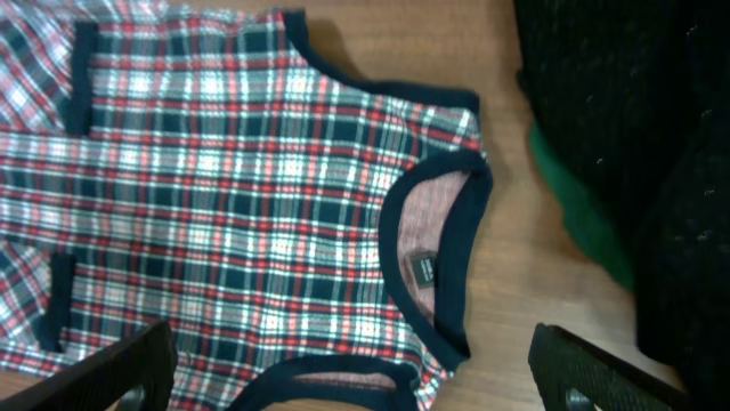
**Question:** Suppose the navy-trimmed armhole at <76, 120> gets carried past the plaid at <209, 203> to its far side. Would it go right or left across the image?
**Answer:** right

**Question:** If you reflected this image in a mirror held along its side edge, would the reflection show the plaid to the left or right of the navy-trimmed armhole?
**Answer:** left

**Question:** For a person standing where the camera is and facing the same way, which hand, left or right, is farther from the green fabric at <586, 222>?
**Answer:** left

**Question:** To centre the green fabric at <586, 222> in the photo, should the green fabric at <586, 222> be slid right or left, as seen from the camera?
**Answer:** left

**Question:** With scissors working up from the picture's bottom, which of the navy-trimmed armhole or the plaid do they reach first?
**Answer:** the plaid

